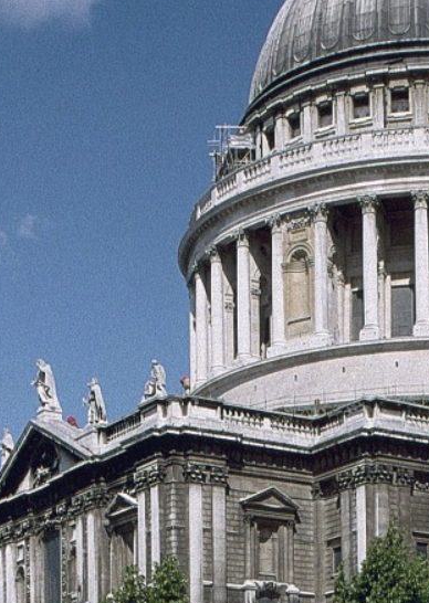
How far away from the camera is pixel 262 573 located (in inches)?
2761

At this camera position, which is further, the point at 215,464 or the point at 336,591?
the point at 215,464

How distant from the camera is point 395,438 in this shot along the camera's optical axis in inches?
2756

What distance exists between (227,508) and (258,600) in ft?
11.4

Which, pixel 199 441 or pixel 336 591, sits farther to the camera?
pixel 199 441

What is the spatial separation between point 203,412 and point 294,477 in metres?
4.36

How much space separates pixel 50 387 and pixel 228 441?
1204cm

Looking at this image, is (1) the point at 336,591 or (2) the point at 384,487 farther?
(2) the point at 384,487

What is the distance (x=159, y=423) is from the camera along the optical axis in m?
68.9

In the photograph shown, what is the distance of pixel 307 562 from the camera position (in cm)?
7098

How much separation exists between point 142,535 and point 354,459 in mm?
8148

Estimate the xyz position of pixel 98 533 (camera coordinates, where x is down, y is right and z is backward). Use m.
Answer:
(8.79, -4.35, -73.31)

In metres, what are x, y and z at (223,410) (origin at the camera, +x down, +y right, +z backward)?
(3.99, 0.35, -70.95)

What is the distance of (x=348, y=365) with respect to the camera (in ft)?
261

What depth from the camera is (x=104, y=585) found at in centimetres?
7274

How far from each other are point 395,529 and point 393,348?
2032 centimetres

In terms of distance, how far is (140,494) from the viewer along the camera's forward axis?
7003 cm

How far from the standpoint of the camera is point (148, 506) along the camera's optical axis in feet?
228

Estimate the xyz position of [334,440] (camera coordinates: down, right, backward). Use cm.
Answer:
(509, 440, -7081)

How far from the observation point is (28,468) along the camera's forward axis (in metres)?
80.1

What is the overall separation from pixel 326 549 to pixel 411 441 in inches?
204
